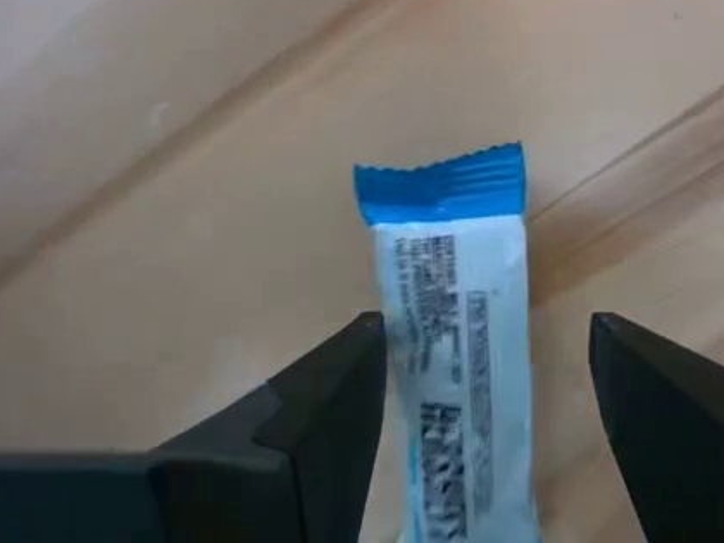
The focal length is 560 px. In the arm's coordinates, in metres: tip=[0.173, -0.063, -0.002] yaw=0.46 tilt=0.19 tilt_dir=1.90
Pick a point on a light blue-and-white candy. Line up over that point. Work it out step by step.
Light blue-and-white candy: pixel (452, 355)
Where the gripper would land: (490, 335)
Offset right in the picture ≈ -0.008 m
Offset up in the picture ≈ -0.003 m
Picture right, in the arm's axes = (cos(yaw), sin(yaw)) = (cos(0.46), sin(0.46)) = (0.896, 0.444)
Picture up, in the arm's axes = (-sin(yaw), cos(yaw)) = (-0.444, 0.896)
Move = offset right · picture right + offset up · picture up = -0.008 · (0.896, 0.444) + (-0.003) · (-0.444, 0.896) = (-0.006, -0.006) m
New position = tip + move = (0.173, -0.063) + (-0.006, -0.006) = (0.167, -0.069) m
Distance to move = √((-0.006)² + (-0.006)²) = 0.008 m
Lined up before moving (within 0.02 m)? 0.008 < 0.02, so yes
